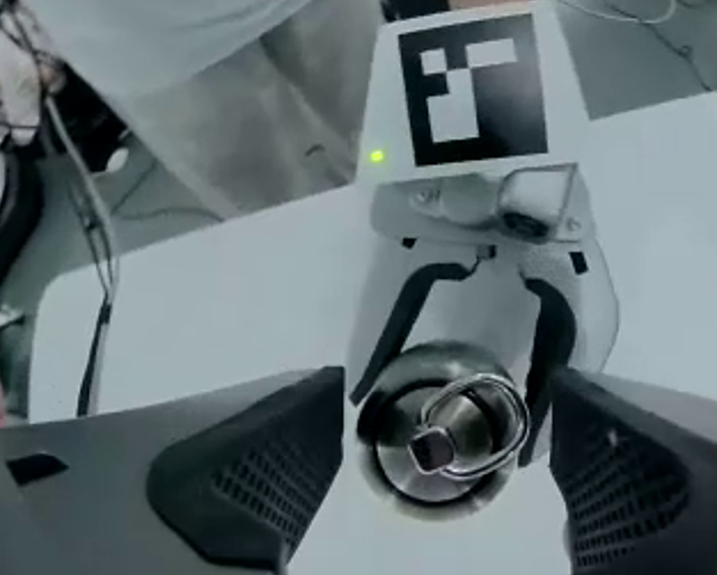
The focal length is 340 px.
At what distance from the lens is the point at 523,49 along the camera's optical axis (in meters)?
0.09

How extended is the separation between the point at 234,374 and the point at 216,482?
0.801 feet

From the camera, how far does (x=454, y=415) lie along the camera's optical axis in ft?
0.34

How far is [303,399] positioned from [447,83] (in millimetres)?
110

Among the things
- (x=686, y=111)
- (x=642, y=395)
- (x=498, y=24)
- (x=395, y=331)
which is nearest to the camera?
(x=642, y=395)

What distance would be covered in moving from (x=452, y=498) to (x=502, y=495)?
0.509 feet

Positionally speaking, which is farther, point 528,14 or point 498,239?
point 498,239

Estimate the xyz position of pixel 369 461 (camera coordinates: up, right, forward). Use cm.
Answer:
(-6.0, 0.2, 11.8)

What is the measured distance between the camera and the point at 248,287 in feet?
1.01

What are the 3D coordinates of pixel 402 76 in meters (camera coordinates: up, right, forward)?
(0.076, 0.014, 0.110)

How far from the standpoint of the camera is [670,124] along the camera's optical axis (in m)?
0.23

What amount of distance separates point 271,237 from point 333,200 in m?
0.07

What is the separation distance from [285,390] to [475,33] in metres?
0.13

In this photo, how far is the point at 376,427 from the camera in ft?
0.39

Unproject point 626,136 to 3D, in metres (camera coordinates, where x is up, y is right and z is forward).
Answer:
(0.135, 0.251, 0.242)

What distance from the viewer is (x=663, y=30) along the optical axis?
95.5 centimetres

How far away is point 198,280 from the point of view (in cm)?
32.7

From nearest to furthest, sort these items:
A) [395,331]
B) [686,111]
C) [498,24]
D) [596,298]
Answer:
[498,24], [596,298], [395,331], [686,111]

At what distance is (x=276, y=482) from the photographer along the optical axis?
8.1cm

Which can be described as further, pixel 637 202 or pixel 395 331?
pixel 637 202

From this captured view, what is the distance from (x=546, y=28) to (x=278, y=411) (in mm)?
139

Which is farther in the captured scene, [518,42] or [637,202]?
[637,202]

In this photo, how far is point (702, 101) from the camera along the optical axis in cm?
21.8
